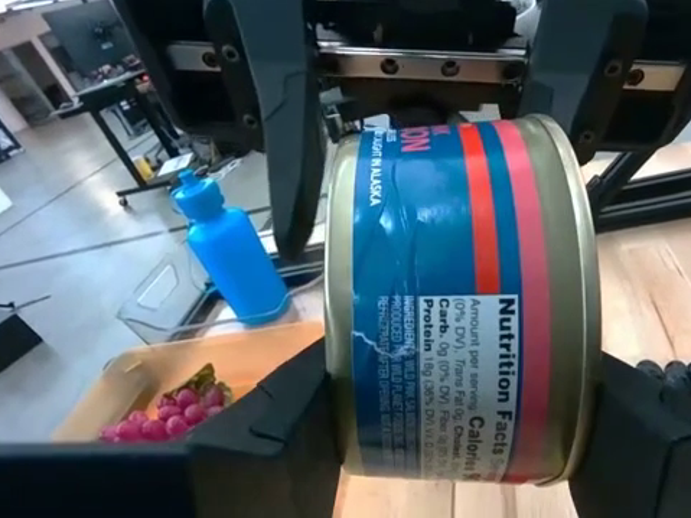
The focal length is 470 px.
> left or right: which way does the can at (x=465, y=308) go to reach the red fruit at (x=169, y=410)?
left
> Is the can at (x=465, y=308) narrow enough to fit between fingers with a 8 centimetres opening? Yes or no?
yes
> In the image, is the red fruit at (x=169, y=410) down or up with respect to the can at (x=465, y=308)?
down
